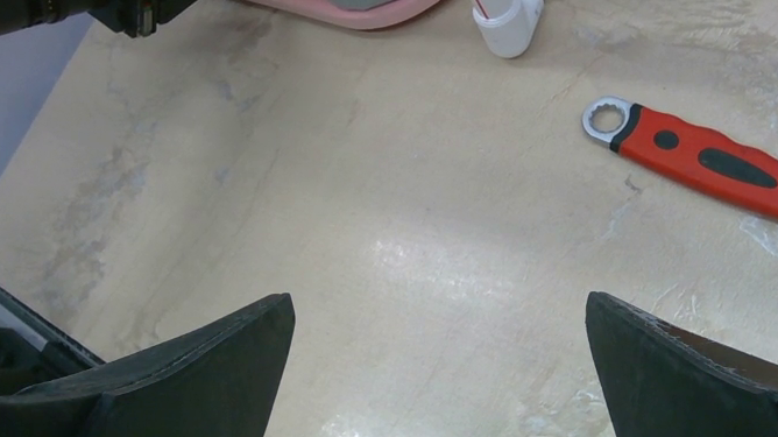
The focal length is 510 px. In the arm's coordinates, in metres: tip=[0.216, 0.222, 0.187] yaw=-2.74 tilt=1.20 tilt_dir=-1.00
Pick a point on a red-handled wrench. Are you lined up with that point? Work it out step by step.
Red-handled wrench: pixel (686, 150)
Going straight down, the gripper lands at: (555, 351)
Offset right in the picture ≈ 0.090 m
Offset up in the picture ≈ 0.104 m
Picture right, in the arm's axes = (cos(yaw), sin(yaw)) = (cos(-2.74), sin(-2.74)) = (-0.920, -0.391)
Picture up, in the arm's axes = (-sin(yaw), cos(yaw)) = (0.391, -0.920)
Move = offset right · picture right + offset up · picture up = 0.090 · (-0.920, -0.391) + 0.104 · (0.391, -0.920) = (-0.042, -0.131) m
Goal = tip + move = (0.216, 0.222) + (-0.042, -0.131) = (0.174, 0.091) m
Length of the move = √((-0.042)² + (-0.131)²) = 0.138 m
Lined up (within 0.02 m)? 0.138 ≥ 0.02, so no
